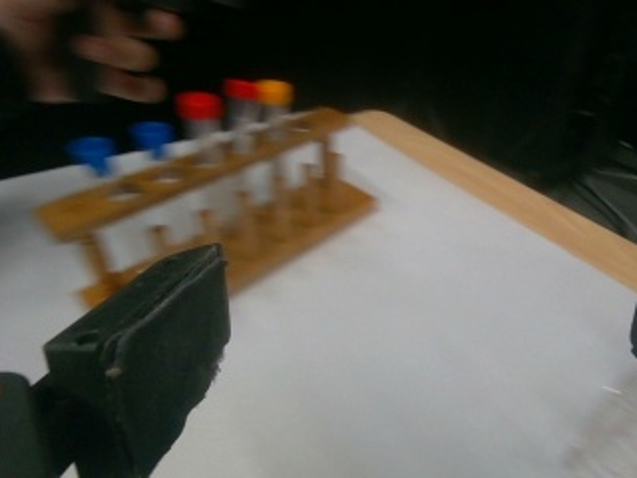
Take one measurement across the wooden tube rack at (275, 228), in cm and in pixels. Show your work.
Physical span ≈ 19.0 cm
Opposite edges: (89, 264), (341, 177)
Span in pixels = sqrt((341 - 89)^2 + (264 - 177)^2) = 267 px
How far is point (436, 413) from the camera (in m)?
0.26
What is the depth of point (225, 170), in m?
0.30
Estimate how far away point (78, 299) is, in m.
0.31
